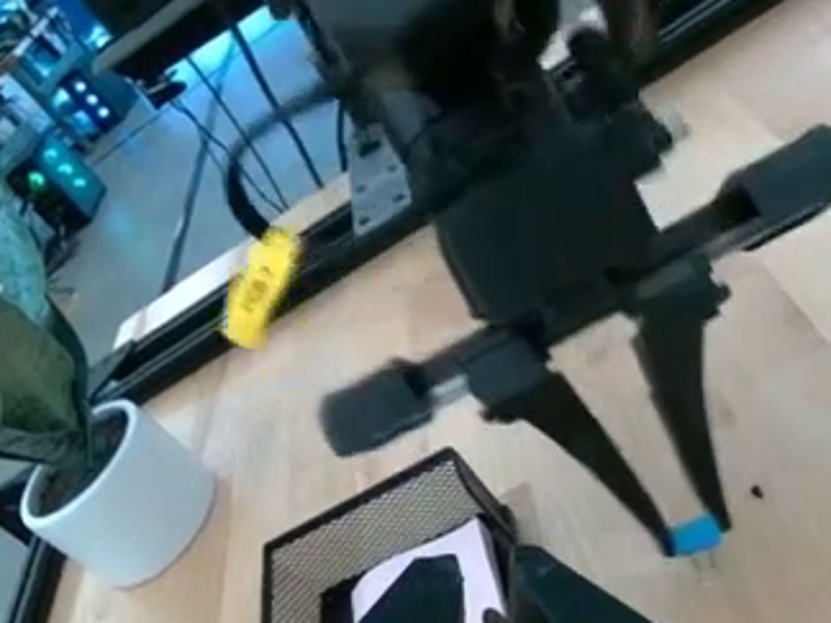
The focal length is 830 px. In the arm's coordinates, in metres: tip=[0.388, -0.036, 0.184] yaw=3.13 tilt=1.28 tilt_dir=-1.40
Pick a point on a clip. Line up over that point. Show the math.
Clip: at (696, 537)
Going straight down, the gripper lands: below the picture
Error right in the picture ≈ 0.010 m
Error up in the picture ≈ 0.133 m
Picture right, in the arm's axes = (cos(yaw), sin(yaw)) = (cos(3.13), sin(3.13)) = (-1.000, 0.012)
Picture up, in the arm's axes = (-sin(yaw), cos(yaw)) = (-0.012, -1.000)
Move = error right × picture right + error up × picture up = 0.010 × (-1.000, 0.012) + 0.133 × (-0.012, -1.000) = (-0.012, -0.133) m
Target = tip + move = (0.388, -0.036) + (-0.012, -0.133) = (0.376, -0.169) m
Distance to move = √((-0.012)² + (-0.133)²) = 0.134 m
Lined up before the move (within 0.02 m)? 0.134 ≥ 0.02, so no
